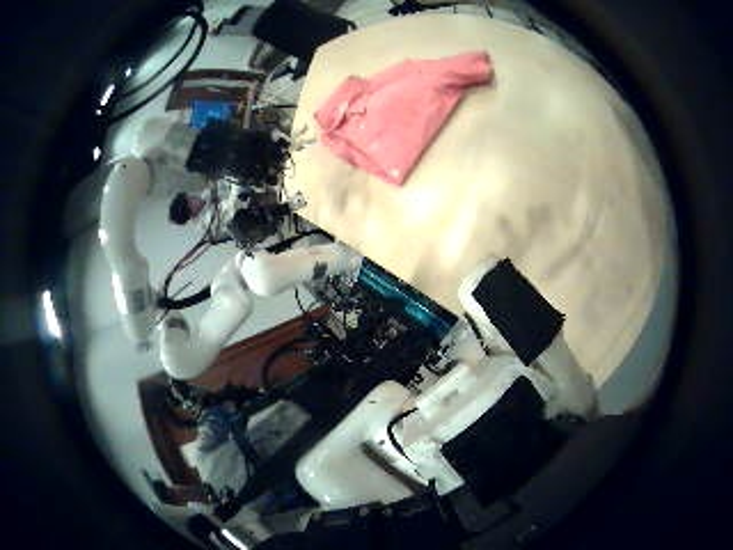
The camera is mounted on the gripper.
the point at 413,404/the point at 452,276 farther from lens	The point at 452,276.
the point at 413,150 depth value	285 mm.
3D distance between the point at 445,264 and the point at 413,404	259 mm.
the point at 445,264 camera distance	331 mm.
